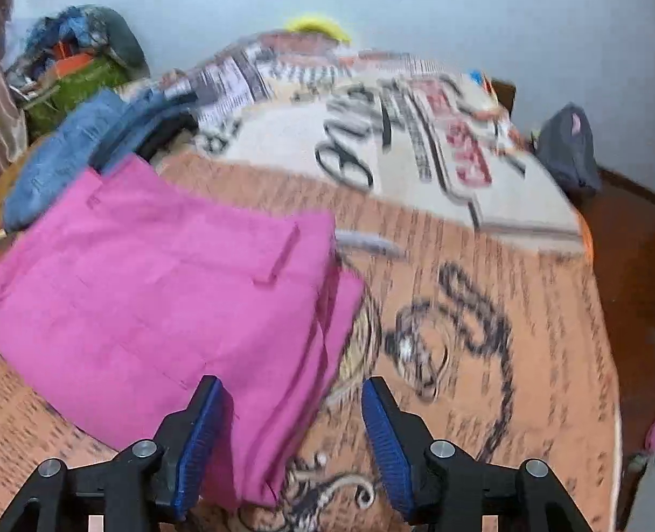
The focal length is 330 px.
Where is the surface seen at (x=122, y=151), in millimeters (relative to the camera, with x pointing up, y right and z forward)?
(145, -237, 325)

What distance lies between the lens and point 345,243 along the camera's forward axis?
24.1 centimetres

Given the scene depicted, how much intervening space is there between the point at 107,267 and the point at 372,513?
0.631 ft

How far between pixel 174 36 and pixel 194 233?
5.457 feet

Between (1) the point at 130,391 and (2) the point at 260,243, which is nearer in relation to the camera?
(1) the point at 130,391

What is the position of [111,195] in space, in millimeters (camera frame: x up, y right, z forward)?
(55, -149, 195)

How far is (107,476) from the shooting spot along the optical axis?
5.2 cm

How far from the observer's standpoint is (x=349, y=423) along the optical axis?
0.477ft

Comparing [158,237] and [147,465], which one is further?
[158,237]

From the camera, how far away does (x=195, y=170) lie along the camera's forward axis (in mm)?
282

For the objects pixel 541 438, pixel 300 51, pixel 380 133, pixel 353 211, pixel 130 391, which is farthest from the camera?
pixel 300 51

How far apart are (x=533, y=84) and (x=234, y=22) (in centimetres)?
136.8

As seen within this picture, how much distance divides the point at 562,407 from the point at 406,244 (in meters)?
0.164

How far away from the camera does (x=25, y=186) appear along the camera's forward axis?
11.99 inches

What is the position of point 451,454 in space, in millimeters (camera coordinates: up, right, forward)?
(-46, 33, 70)

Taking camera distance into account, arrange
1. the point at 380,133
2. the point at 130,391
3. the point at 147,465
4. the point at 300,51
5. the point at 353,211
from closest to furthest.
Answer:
the point at 147,465 < the point at 130,391 < the point at 353,211 < the point at 380,133 < the point at 300,51

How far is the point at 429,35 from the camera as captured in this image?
1.125 meters

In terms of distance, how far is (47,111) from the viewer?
1.072m

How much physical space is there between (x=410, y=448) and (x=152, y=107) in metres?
0.493

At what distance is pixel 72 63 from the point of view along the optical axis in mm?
1011

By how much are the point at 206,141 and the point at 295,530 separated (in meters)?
0.326

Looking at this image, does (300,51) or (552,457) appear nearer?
(552,457)

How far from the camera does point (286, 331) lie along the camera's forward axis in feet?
0.506
